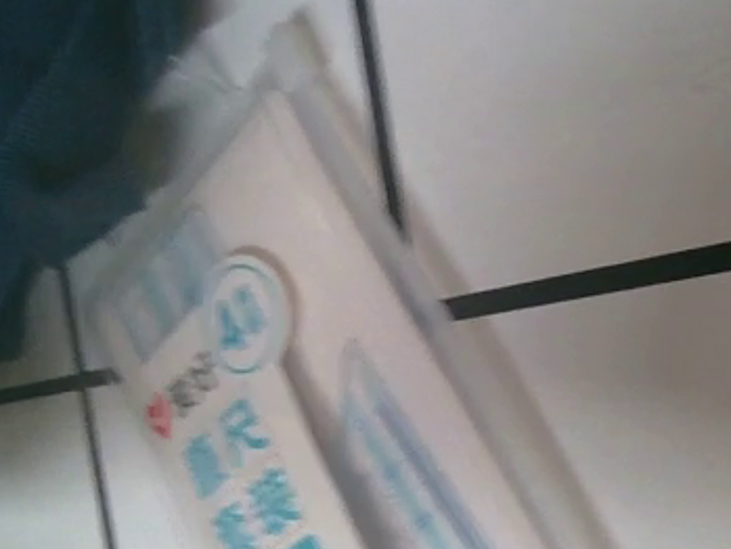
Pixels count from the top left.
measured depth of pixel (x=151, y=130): 18.0 centimetres
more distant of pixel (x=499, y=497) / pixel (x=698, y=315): Pixel (x=499, y=497)
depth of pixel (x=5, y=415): 22.6 centimetres
